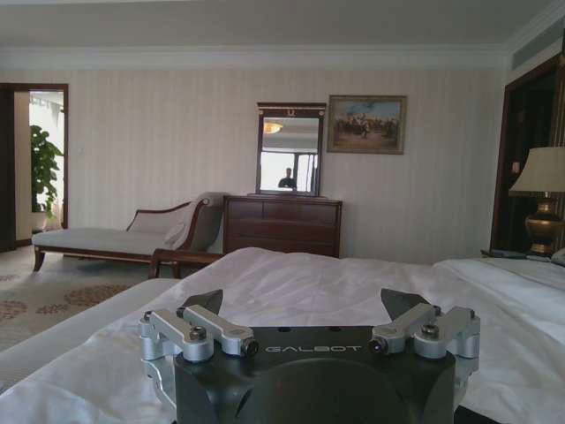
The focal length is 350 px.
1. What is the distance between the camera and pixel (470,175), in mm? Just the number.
3431
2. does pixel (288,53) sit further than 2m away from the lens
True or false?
True.
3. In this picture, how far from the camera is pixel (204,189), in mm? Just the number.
3768
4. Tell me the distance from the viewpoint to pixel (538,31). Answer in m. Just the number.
2.818
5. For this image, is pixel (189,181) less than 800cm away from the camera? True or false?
True.
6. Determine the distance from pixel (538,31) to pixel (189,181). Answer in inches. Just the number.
135.0
